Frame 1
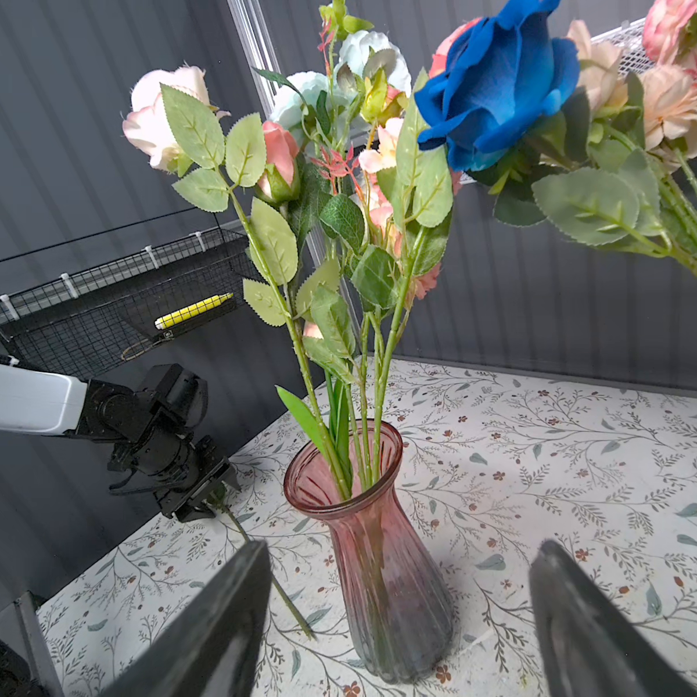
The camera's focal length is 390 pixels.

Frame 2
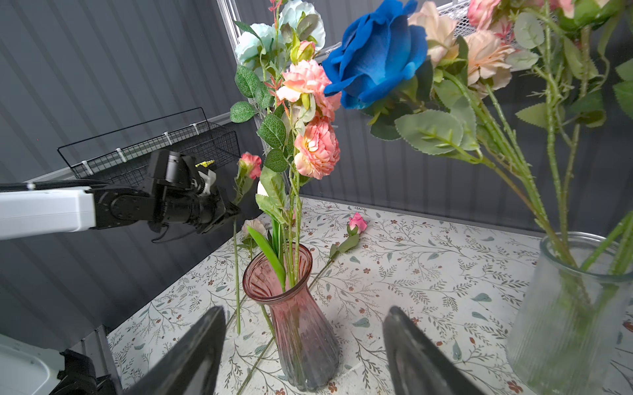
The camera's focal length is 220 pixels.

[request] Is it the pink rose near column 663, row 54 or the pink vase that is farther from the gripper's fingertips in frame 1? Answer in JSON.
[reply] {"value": "pink rose"}
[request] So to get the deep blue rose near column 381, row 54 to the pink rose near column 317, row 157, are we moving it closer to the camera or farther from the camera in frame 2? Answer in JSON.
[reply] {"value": "farther"}
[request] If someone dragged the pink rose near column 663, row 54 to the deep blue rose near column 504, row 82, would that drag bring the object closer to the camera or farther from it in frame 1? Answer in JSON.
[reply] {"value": "closer"}
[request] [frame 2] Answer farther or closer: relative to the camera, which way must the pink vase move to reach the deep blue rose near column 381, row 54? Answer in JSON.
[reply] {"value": "closer"}
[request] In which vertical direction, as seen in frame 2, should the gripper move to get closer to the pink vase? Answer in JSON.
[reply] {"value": "down"}
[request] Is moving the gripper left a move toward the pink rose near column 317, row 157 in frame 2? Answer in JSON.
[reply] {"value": false}
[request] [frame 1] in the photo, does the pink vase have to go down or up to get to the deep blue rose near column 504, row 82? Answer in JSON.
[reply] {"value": "up"}
